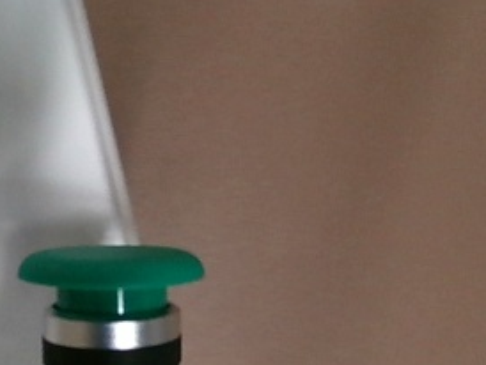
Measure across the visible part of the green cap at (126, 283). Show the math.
Real span ≈ 3.1 cm
Opposite edges: (29, 283), (185, 283)
Span in the image = 185 - 29 = 156 px
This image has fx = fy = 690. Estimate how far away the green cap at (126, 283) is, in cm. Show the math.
Depth = focal length * real span / span in the image = 690 * 3.1 / 156 = 13.7 cm
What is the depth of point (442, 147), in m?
0.29
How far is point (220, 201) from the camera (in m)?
0.27
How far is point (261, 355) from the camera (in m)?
0.29
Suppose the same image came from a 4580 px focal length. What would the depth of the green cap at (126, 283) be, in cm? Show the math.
Depth = focal length * real span / span in the image = 4580 * 3.1 / 156 = 91.0 cm
